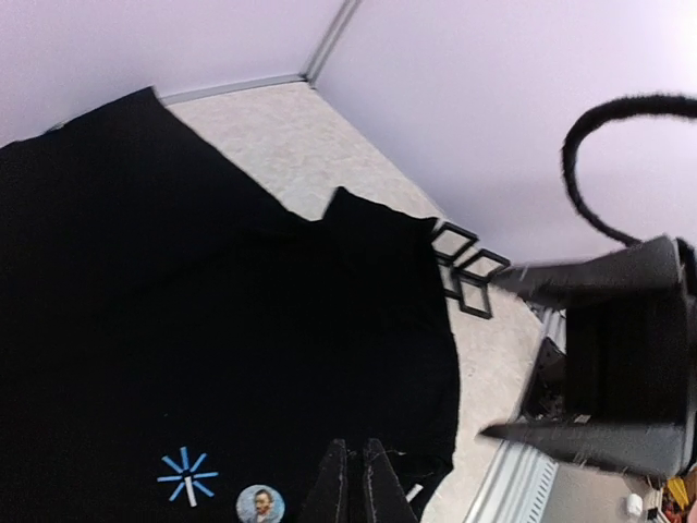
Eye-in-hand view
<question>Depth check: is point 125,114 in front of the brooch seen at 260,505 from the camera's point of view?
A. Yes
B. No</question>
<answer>B. No</answer>
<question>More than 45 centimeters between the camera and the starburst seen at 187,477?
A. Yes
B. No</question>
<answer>B. No</answer>
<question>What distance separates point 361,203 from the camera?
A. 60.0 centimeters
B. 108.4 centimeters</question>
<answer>A. 60.0 centimeters</answer>
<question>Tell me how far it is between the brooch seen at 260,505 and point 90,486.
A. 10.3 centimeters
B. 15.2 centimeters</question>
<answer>B. 15.2 centimeters</answer>
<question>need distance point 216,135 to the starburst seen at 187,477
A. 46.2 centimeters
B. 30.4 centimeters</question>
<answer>A. 46.2 centimeters</answer>
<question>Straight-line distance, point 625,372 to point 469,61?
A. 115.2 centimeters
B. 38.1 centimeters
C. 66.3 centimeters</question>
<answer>C. 66.3 centimeters</answer>
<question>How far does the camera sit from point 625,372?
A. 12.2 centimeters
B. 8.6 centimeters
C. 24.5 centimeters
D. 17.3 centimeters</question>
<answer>A. 12.2 centimeters</answer>
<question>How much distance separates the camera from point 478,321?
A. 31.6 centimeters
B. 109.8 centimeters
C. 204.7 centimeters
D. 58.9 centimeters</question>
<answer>D. 58.9 centimeters</answer>
